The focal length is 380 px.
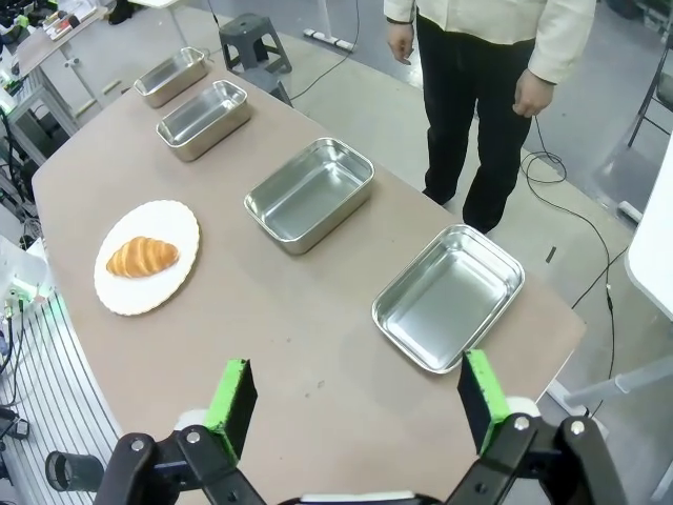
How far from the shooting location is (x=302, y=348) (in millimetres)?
498

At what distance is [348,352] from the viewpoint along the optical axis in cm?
48.6

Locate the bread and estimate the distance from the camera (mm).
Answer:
[142, 256], 562 mm

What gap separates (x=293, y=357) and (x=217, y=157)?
42.4 cm

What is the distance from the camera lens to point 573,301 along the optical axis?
52.40 inches

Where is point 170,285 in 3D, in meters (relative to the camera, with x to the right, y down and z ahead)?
(-0.262, 0.040, 0.560)

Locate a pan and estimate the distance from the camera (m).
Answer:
[449, 298], 0.502 m

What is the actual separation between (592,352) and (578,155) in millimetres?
1045

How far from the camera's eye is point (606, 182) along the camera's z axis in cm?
155.8

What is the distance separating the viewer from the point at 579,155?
1654mm

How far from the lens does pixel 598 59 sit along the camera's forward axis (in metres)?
1.999

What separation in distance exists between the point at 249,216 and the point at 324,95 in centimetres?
175.2

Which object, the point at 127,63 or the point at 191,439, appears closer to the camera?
the point at 191,439

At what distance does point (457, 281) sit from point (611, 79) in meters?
2.539

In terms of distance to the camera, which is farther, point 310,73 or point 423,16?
point 310,73

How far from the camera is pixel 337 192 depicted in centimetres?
60.8

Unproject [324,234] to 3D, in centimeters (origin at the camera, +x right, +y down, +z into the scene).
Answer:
(-1.9, -3.9, 56.0)

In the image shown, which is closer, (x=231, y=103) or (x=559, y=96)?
(x=231, y=103)

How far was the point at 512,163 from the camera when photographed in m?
1.104
